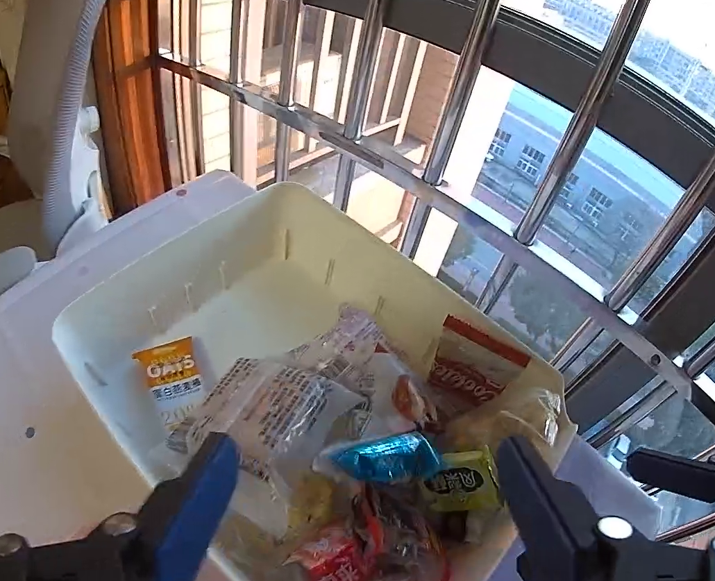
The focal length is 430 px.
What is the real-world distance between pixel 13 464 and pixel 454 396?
381 millimetres

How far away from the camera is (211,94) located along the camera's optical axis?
65.1 cm

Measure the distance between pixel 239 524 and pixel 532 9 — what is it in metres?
0.471

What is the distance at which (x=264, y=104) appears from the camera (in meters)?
0.548

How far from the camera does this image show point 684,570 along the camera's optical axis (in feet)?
0.161

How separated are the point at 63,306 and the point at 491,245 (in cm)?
44.9

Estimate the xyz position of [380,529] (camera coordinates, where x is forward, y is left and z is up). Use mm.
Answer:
(209, -12, -131)

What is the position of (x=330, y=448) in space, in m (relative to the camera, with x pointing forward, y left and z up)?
(0.265, 0.018, -0.103)

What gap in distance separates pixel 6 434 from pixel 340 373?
0.302 metres

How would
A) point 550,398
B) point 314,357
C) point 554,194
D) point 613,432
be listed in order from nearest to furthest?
point 550,398, point 314,357, point 554,194, point 613,432

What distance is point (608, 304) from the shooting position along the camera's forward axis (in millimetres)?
375

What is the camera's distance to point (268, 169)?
2.142ft

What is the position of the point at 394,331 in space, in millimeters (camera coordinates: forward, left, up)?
(384, -33, -37)

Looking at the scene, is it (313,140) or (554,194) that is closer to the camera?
(554,194)

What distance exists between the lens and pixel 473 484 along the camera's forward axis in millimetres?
244

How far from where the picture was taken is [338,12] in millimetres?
419

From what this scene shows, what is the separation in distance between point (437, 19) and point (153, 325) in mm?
389

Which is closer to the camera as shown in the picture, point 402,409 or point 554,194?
point 402,409

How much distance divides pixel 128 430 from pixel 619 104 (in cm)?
48.2

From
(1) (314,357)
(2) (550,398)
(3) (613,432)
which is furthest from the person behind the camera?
(3) (613,432)

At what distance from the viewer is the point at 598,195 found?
0.349 metres

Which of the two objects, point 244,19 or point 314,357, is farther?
point 244,19

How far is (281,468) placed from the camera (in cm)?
22.7
